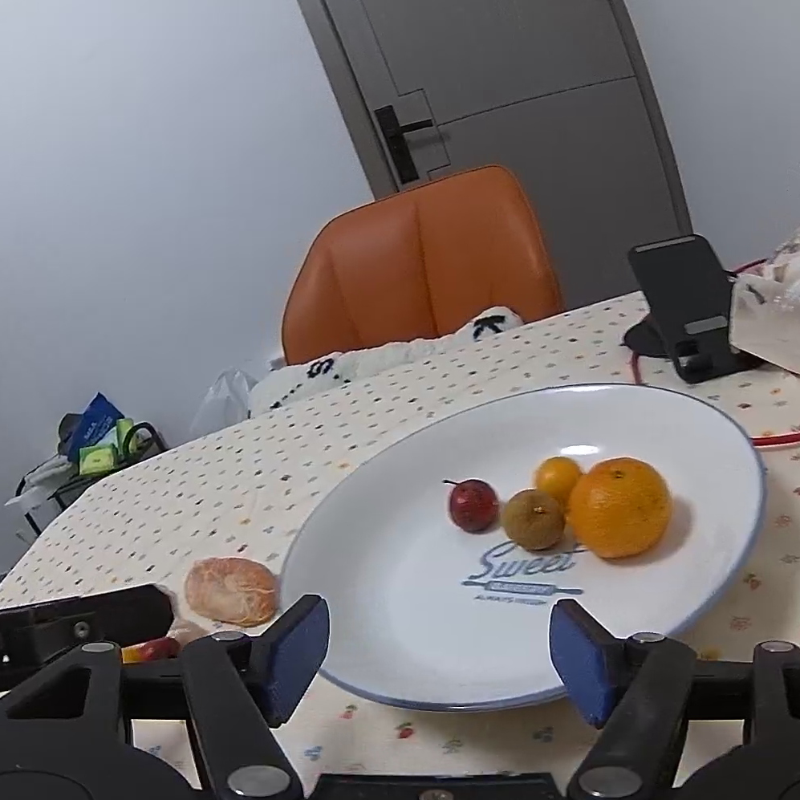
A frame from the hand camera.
Prompt: If this photo were flipped horizontally, left to right, would the red fruit near (474, 505) be on the left or right side of the big orange near (621, 502)?
Response: right

Prompt: If this photo were flipped top-to-bottom, would the big orange near (621, 502) be to the left or right of the red fruit near (474, 505)?
Response: right

Prompt: Which way should the camera pan to bring the kiwi to the middle of the frame: left or right?
Response: right

Prompt: To back away from the kiwi, should the gripper move toward the right or left side of the image?
Response: left

